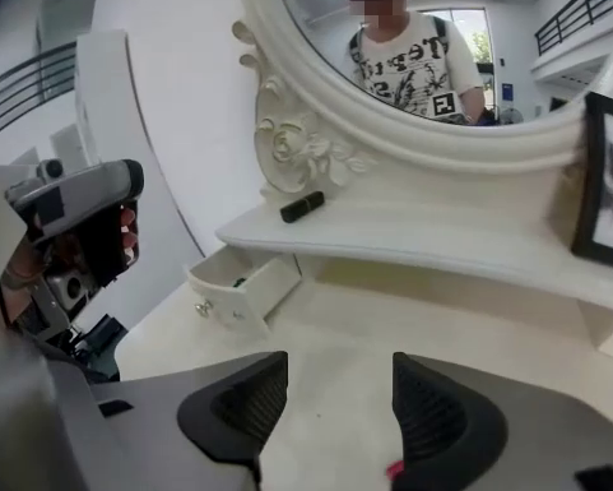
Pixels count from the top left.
1. How far are point (163, 322) and point (175, 338) from each other, in cm?
7.0
2. How far is the lipstick seen at (301, 205) from where the picture was taken, in cm?
27.3
3. Has point (362, 198) got more than 60cm of space between it and the camera? (Y/N)
N
